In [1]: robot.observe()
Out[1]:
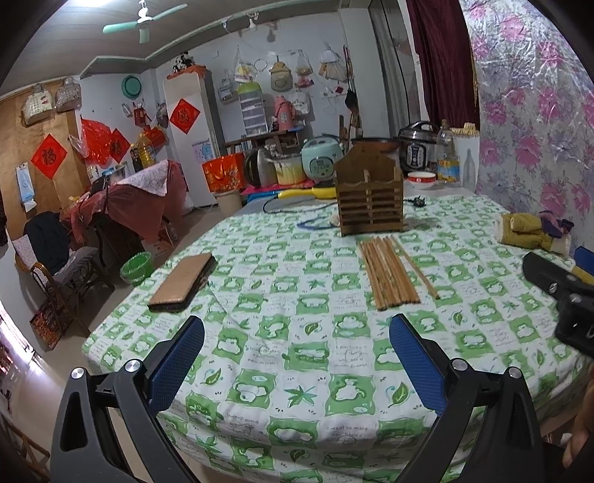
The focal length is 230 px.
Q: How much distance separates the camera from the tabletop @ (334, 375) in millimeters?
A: 197 mm.
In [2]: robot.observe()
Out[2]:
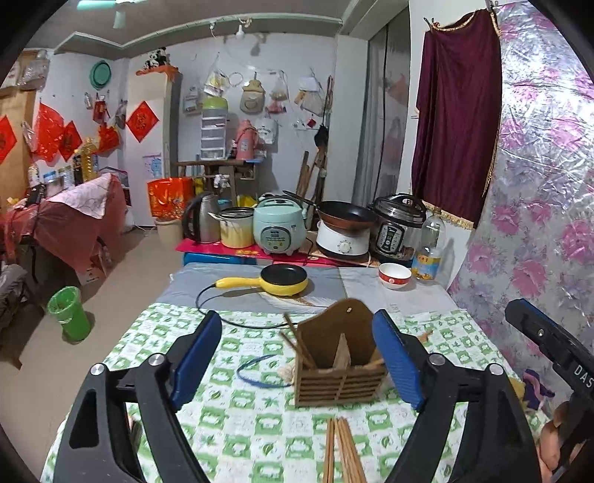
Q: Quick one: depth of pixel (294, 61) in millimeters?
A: 1725 mm.
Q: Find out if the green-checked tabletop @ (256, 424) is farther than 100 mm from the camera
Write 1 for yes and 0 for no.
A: 1
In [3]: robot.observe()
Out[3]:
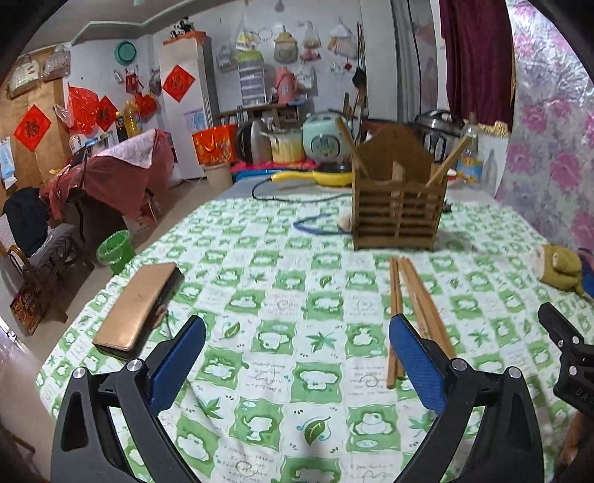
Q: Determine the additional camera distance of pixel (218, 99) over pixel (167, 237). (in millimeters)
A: 1592 mm.
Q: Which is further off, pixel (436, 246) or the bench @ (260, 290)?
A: Pixel (436, 246).
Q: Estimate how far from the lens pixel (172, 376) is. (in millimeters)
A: 70 mm.
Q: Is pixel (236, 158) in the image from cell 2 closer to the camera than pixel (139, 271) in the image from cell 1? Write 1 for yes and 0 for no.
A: 0
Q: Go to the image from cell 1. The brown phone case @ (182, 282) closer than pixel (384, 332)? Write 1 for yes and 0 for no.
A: 0
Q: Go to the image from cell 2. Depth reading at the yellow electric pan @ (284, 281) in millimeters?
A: 685 mm.
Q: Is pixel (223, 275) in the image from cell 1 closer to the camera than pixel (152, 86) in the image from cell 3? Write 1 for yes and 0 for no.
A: 1
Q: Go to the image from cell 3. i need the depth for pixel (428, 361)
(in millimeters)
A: 70 mm.
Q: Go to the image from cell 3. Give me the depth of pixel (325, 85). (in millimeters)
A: 1895 mm.
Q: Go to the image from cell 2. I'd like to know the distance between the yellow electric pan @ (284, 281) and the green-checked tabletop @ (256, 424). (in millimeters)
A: 440 mm.
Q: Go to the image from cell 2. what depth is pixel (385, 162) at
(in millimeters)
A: 2175 mm.
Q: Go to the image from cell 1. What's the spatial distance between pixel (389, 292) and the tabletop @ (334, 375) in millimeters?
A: 149 mm.
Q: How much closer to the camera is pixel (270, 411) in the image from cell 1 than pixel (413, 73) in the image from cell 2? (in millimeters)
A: 730 mm.
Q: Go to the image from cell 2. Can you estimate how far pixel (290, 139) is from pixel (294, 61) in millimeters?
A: 900 mm.
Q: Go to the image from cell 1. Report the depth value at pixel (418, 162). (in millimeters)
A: 914 mm.
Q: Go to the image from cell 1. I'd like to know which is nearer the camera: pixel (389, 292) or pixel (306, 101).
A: Pixel (389, 292).
